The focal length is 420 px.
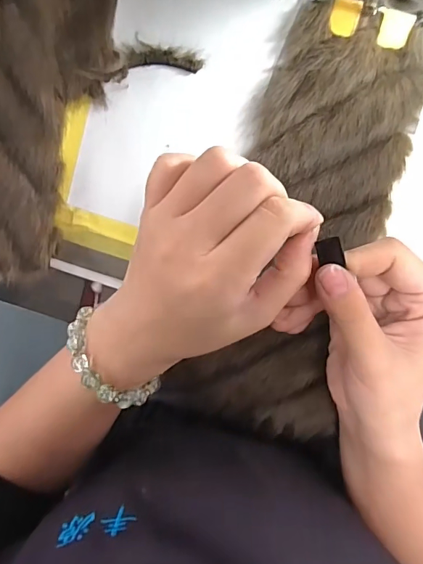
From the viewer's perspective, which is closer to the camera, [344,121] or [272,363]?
[344,121]

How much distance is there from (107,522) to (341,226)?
20.7cm

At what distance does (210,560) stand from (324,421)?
4.36 inches

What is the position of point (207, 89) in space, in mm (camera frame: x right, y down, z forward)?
(-2, -126, 265)

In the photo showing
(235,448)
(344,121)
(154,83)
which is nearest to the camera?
(344,121)

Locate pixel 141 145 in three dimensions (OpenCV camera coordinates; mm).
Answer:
(-46, -93, 278)

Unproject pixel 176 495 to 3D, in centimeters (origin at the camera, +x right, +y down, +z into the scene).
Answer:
(-1.9, 11.8, 25.0)

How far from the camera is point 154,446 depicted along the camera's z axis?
30.5 centimetres

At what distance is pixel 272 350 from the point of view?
0.914 ft

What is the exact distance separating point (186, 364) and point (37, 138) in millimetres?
177

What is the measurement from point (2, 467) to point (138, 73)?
26.4 centimetres

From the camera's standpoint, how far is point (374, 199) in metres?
0.26

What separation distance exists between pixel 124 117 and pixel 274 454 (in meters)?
0.26

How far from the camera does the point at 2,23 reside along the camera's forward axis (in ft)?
0.80

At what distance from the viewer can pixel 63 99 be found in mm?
267

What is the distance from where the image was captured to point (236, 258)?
0.17 meters

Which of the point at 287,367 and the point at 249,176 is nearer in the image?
the point at 249,176

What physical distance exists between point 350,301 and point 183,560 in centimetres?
14.6

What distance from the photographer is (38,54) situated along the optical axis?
0.832ft

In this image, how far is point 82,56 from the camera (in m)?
0.26

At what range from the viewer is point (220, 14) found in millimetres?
255

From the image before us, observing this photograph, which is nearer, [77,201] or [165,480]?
[165,480]

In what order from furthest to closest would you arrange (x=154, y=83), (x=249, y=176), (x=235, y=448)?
(x=235, y=448)
(x=154, y=83)
(x=249, y=176)
